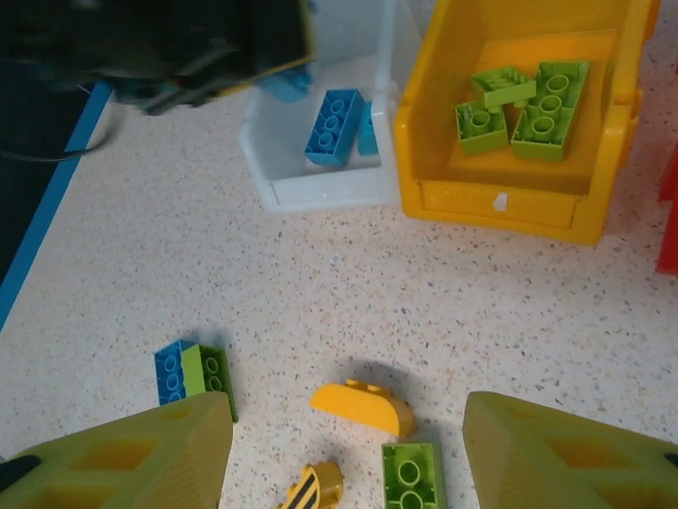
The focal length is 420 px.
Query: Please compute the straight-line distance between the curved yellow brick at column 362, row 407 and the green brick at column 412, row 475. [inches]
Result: Around 1.9 inches.
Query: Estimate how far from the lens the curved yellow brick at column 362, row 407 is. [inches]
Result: Around 10.0 inches.
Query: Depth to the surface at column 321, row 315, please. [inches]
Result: Around 12.8 inches.
